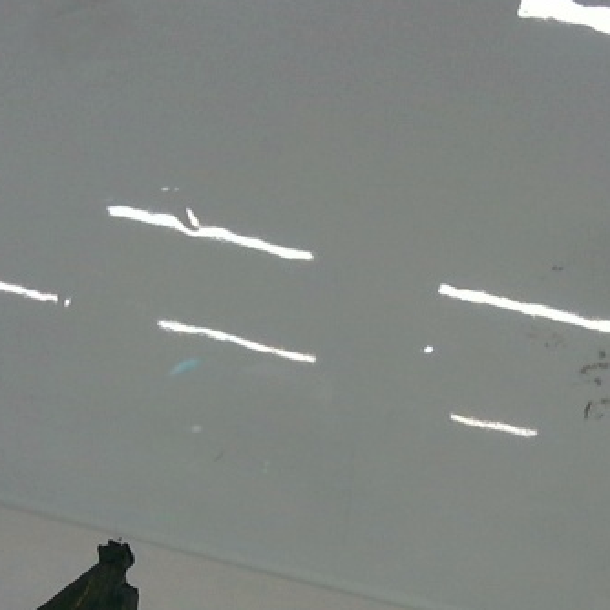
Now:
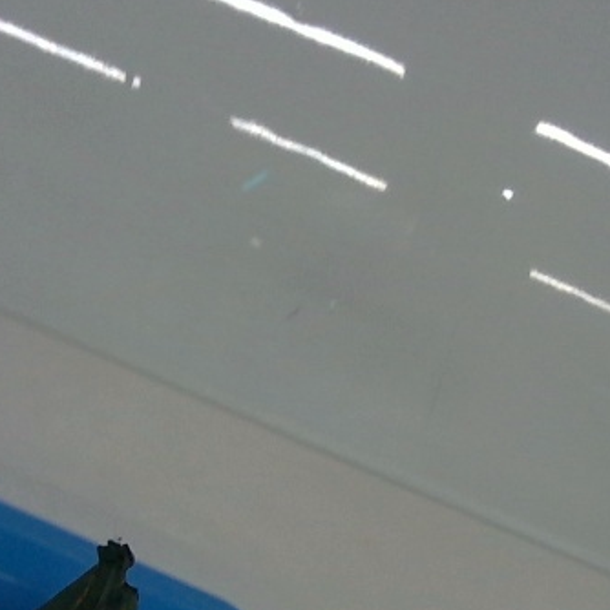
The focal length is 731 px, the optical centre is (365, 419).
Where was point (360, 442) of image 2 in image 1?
[290, 558]
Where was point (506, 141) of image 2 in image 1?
[365, 296]
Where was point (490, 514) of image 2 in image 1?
[412, 601]
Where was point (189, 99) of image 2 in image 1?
[111, 301]
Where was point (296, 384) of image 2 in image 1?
[228, 516]
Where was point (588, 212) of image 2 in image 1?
[439, 339]
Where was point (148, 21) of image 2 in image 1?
[73, 248]
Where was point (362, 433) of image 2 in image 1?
[291, 550]
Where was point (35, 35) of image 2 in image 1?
out of view
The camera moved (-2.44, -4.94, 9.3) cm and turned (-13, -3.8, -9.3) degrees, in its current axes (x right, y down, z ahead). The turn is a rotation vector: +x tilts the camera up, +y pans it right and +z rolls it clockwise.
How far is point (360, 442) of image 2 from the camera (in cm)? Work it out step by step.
In image 1: (290, 558)
Lens distortion: small
Corrected for the turn = (290, 558) rotated by (13, 3.8, 9.3) degrees = (332, 381)
Parallax in y = 381 - 442 = -61 px
Pixels from centre = 381 - 419 = -38 px
Depth = (focal length · move down - pixels from centre · move ahead) / parallax = (731 · (-4.94) - (-38) · 9.3) / (-61) = (-3611.14 - (-353.4)) / (-61) = -3257.74 / (-61) = 53.4 cm
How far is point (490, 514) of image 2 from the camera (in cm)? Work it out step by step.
In image 1: (412, 601)
Lens distortion: small
Corrected for the turn = (412, 601) rotated by (13, 3.8, 9.3) degrees = (443, 442)
Parallax in y = 442 - 514 = -72 px
Pixels from centre = 442 - 419 = 23 px
Depth = (focal length · move down - pixels from centre · move ahead) / parallax = (731 · (-4.94) - 23 · 9.3) / (-72) = (-3611.14 - 213.9) / (-72) = -3825.04 / (-72) = 53.1 cm
